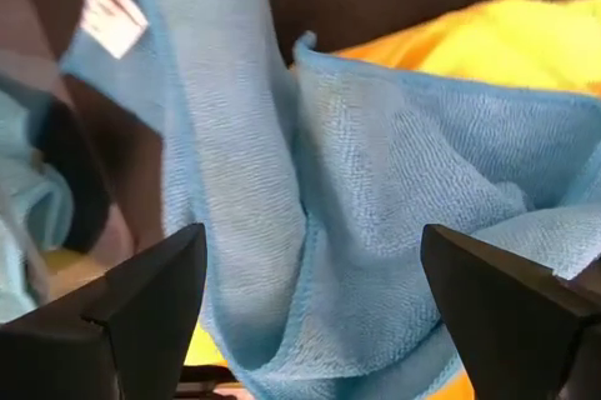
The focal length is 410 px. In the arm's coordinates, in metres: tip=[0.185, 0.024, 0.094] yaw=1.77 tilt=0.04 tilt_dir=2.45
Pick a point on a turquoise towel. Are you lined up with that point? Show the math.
Turquoise towel: at (379, 175)
Spot straight below the gripper: (304, 195)
Offset right in the image ≈ 0.028 m
Offset up in the image ≈ 0.006 m
Image right, in the arm's axes = (cos(yaw), sin(yaw)) = (cos(1.77), sin(1.77)) = (-0.198, 0.980)
Image up, in the arm's axes = (-sin(yaw), cos(yaw)) = (-0.980, -0.198)
Move = offset right · image right + offset up · image up = 0.028 · (-0.198, 0.980) + 0.006 · (-0.980, -0.198) = (-0.011, 0.026) m
New position = tip + move = (0.185, 0.024) + (-0.011, 0.026) = (0.174, 0.050) m
Length of the move = √((-0.011)² + 0.026²) = 0.028 m
Lined up (within 0.02 m)? 0.028 ≥ 0.02, so no
